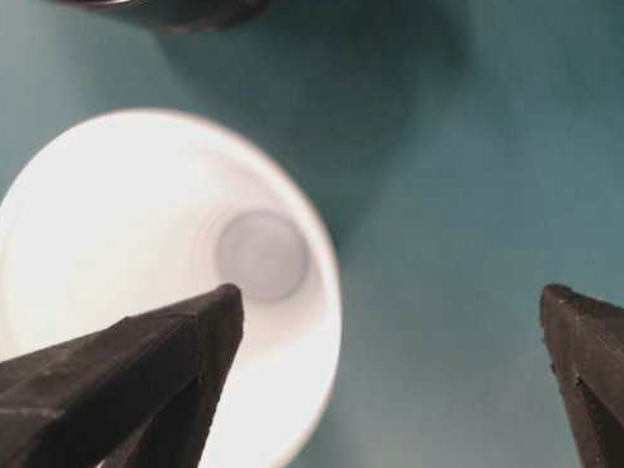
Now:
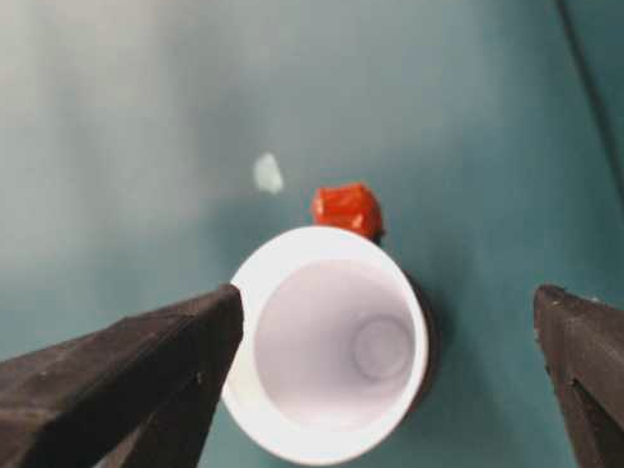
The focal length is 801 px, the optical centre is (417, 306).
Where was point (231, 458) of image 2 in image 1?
[39, 126]
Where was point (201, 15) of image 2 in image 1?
out of view
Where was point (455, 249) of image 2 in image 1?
out of view
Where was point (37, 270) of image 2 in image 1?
out of view
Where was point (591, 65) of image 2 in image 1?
out of view
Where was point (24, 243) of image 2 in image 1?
out of view
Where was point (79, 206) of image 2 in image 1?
out of view
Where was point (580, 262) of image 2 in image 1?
out of view
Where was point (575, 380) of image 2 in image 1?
on the gripper
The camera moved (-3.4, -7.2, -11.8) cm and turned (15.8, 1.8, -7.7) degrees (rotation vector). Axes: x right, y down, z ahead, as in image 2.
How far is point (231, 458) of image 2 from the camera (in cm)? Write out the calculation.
Same point in image 1: (39, 126)
Lens distortion: too large to triangulate
Depth by eye ≈ 36.1 cm
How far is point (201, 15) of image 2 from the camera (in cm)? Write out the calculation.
Same point in image 1: out of view, so can't triangulate
Depth by eye ≈ 37.1 cm
